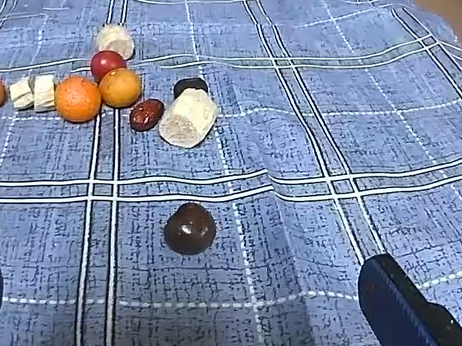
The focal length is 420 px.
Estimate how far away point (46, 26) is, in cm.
42.2
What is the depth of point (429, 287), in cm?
19.1
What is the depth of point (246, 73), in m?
0.359
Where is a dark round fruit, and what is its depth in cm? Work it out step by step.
Location: (189, 229)
Opposite edges: (171, 250), (209, 212)
Apparent span = sqrt((209 - 171)**2 + (250 - 212)**2) = 54 px
Real span ~ 2.9 cm
Distance from the camera = focal length * real span / apparent span = 420 * 2.9 / 54 = 22.6 cm
